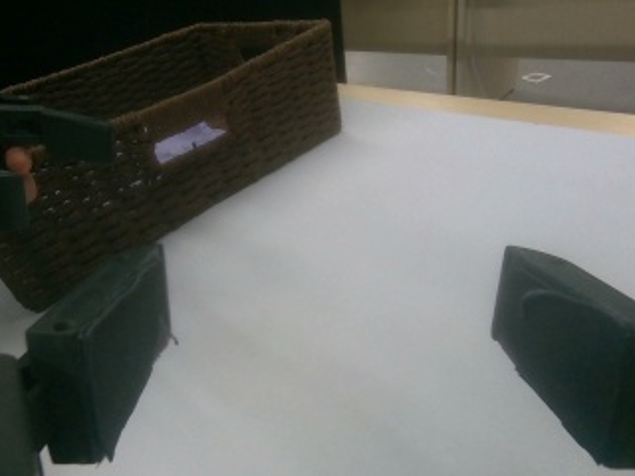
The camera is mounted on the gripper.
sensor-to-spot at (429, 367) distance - 24.3 centimeters
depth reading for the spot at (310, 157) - 47.5 centimeters
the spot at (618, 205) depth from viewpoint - 33.1 centimeters
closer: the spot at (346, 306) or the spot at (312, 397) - the spot at (312, 397)
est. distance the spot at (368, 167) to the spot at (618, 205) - 20.6 centimeters
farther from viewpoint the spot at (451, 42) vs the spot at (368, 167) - the spot at (451, 42)
